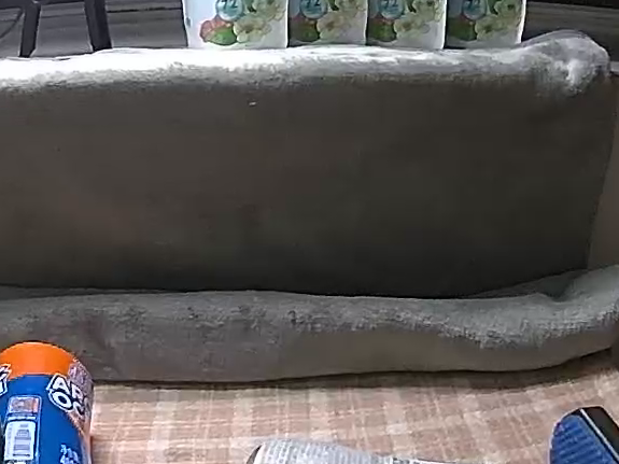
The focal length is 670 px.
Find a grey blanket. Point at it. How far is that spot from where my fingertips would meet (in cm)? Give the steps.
Where the fingertips would meet: pixel (277, 402), depth ≈ 12.9 cm
Grey blanket: pixel (169, 338), depth ≈ 40.6 cm
Forward = object depth − fingertip depth = 40.6 − 12.9 = 27.7 cm
Right of the fingertips ≈ -6.5 cm
Down from the fingertips ≈ 3.7 cm
Distance = √(forward² + right² + down²) = √(27.7² + (-6.5)² + 3.7²) = 28.7 cm
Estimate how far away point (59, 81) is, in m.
0.397
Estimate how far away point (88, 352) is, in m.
0.408
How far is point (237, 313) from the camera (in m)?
0.408
